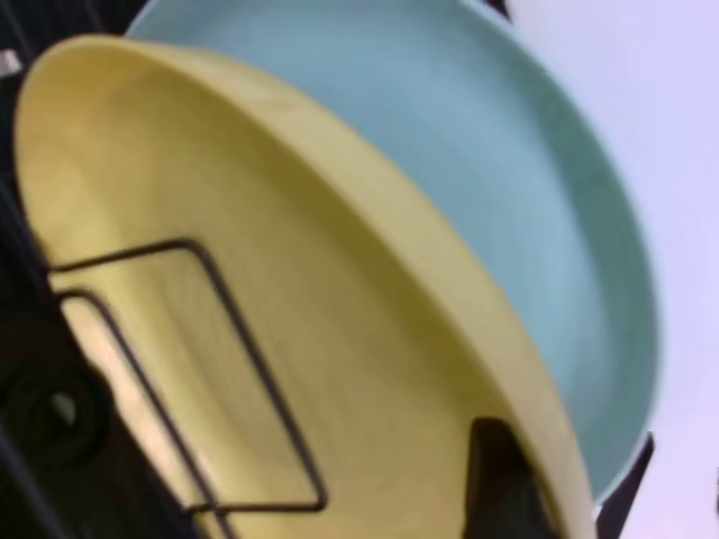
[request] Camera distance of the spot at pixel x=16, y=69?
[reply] About 0.258 metres from the camera.
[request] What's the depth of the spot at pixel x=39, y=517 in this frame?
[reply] The spot at pixel x=39, y=517 sits about 0.245 metres away.
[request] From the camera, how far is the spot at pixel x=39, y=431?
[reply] Maybe 0.249 metres.
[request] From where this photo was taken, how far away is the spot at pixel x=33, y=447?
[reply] It's roughly 0.247 metres from the lens.
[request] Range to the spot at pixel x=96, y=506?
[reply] Approximately 0.259 metres.
